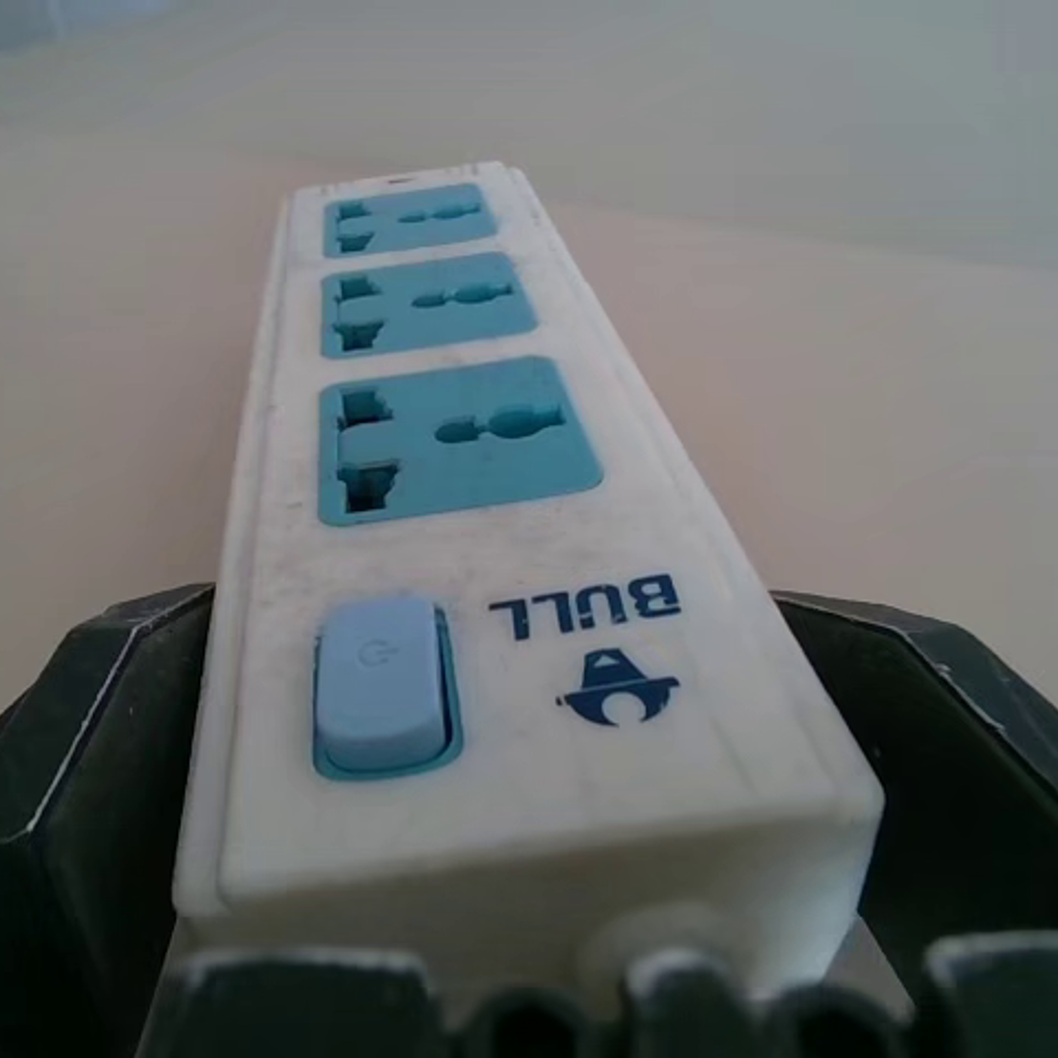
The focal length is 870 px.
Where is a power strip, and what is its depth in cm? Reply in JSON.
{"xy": [523, 737], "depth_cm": 6.8}
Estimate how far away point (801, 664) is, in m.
0.07
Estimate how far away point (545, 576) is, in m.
0.08
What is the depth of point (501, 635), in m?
0.08
